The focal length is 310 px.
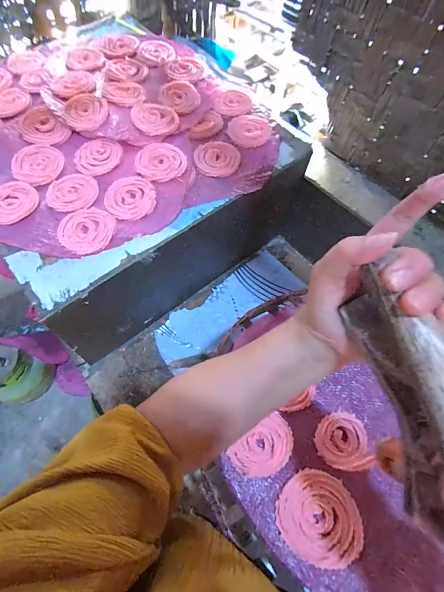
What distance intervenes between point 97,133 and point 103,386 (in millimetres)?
453

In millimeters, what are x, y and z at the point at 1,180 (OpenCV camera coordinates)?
(-352, -184, 472)

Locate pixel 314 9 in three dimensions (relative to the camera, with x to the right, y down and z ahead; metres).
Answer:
(0.179, -0.567, 0.645)

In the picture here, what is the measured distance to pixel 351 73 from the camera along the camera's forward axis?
659 millimetres

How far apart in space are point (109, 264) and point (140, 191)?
0.135 meters

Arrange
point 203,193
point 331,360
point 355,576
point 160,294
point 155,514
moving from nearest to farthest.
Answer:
point 155,514, point 331,360, point 355,576, point 203,193, point 160,294

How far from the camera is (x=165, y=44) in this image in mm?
667

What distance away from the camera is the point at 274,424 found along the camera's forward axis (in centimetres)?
37.7

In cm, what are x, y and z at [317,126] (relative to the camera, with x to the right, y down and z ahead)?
(24.0, -43.4, 83.2)

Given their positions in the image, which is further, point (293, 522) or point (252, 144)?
point (252, 144)

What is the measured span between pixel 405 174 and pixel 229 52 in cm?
61.5

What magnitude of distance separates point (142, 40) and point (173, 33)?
1.315ft

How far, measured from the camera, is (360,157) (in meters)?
0.748

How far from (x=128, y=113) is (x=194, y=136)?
0.396 feet

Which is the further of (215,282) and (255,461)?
(215,282)

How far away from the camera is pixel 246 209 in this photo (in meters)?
0.656

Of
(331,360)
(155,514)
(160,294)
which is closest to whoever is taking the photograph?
(155,514)

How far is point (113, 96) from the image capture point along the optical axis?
54.6 cm

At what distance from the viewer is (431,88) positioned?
1.858 feet

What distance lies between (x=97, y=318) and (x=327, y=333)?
47.2cm

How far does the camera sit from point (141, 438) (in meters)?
0.253

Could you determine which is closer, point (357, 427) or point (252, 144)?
point (357, 427)

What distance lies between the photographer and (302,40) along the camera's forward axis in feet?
2.285
